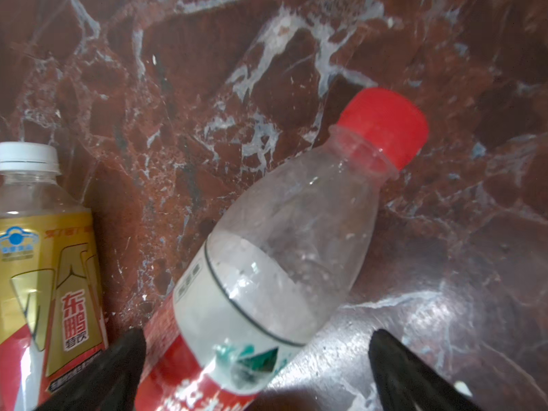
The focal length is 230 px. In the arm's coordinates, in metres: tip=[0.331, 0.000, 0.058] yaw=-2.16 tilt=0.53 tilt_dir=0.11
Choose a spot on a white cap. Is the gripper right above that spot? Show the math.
White cap: pixel (19, 156)
Where the gripper would land: (251, 339)
Error right in the image ≈ -0.160 m
Error up in the image ≈ 0.079 m
Image right, in the arm's axes = (cos(yaw), sin(yaw)) = (cos(-2.16), sin(-2.16)) = (-0.556, -0.831)
Image up, in the arm's axes = (-sin(yaw), cos(yaw)) = (0.831, -0.556)
Move = error right × image right + error up × image up = -0.160 × (-0.556, -0.831) + 0.079 × (0.831, -0.556) = (0.155, 0.089) m
New position = tip + move = (0.331, 0.000) + (0.155, 0.089) = (0.486, 0.089) m
Distance to move = √(0.155² + 0.089²) = 0.179 m
Lined up (within 0.02 m)? 0.179 ≥ 0.02, so no
